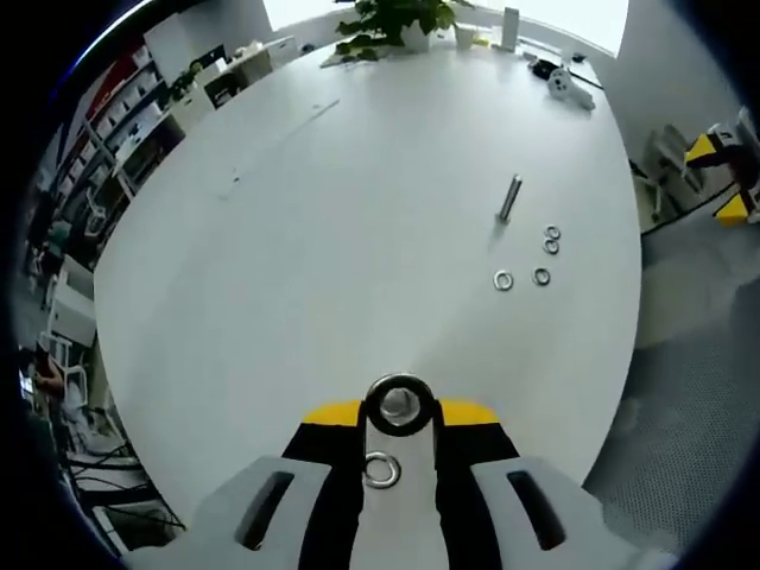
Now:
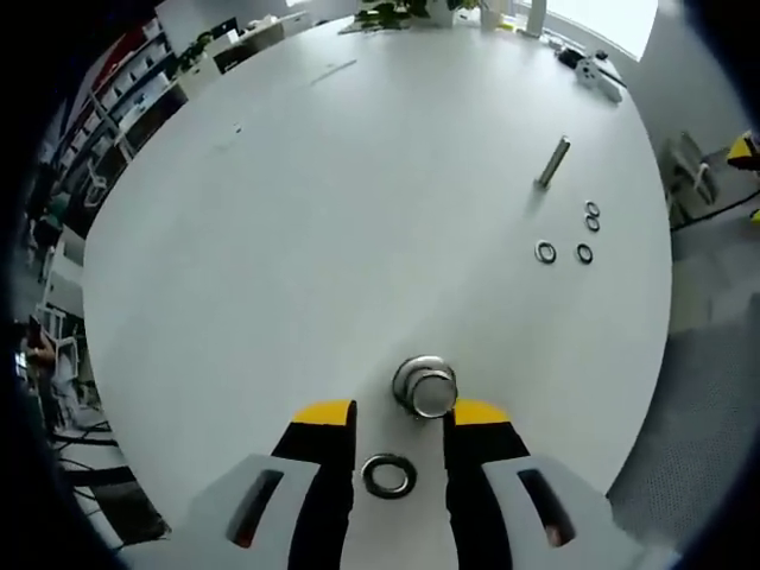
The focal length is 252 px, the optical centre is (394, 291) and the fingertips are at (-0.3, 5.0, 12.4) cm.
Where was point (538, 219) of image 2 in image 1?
[498, 251]
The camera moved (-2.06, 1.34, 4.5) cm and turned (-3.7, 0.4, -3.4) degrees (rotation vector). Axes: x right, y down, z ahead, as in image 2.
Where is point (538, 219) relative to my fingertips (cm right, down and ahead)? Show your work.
In image 1: (498, 251)
Lens distortion: too large to triangulate
Depth by eye ≈ 18.5 cm
Right of the camera ≈ 12.4 cm
Down from the camera ≈ -6.2 cm
Offset = (right, down, depth) - fingertips = (12.4, -6.2, 18.5) - (-0.3, 5.0, 12.4) = (12.7, -11.2, 6.1) cm
Between the fingers? no
